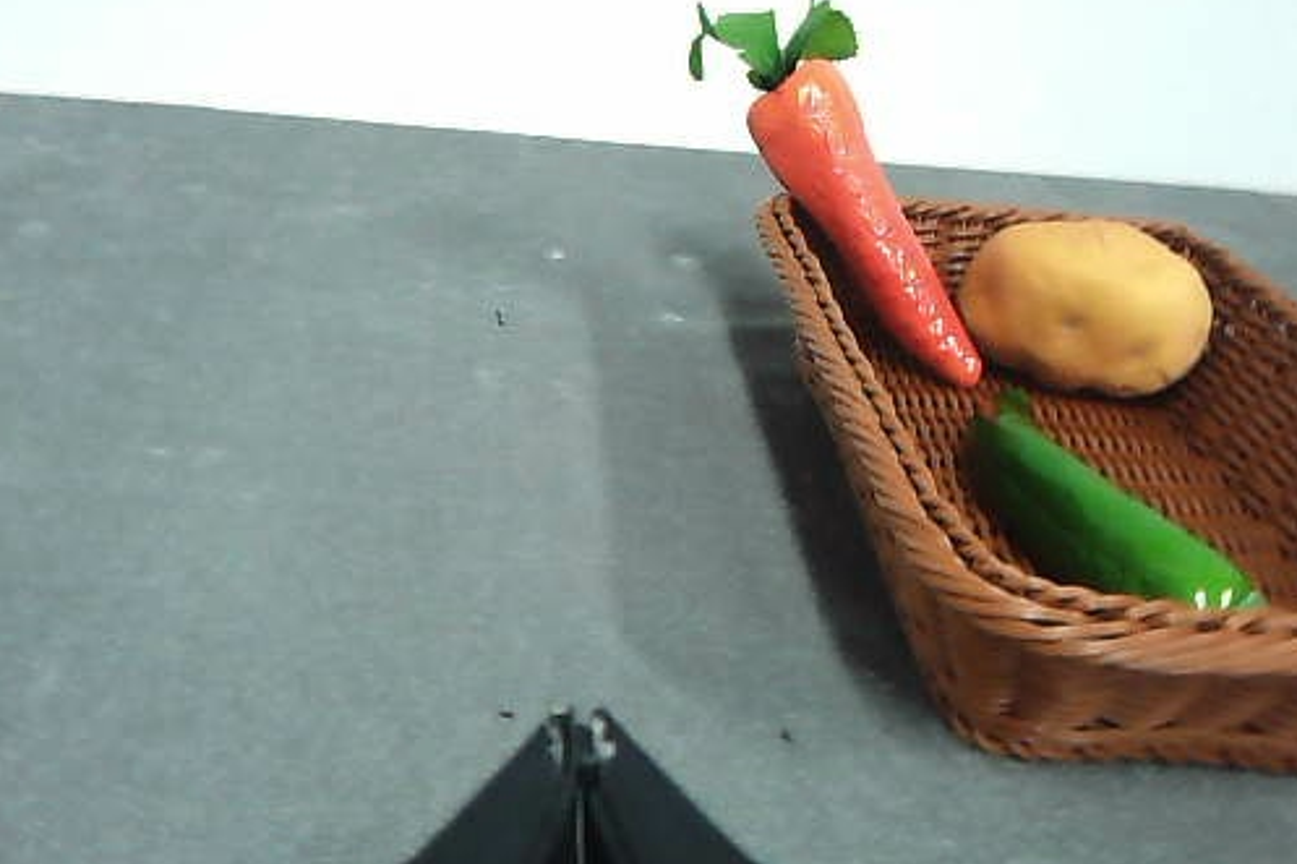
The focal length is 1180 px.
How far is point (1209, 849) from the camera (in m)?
0.29
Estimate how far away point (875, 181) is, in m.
0.46
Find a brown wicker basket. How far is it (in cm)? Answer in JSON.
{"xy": [1081, 651], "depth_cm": 25.3}
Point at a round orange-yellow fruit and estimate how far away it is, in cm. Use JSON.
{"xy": [1081, 304], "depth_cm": 44.1}
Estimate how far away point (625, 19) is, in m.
0.71
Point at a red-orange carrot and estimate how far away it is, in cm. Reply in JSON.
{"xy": [862, 210], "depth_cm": 45.8}
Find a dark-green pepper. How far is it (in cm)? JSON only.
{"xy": [1097, 520], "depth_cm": 33.6}
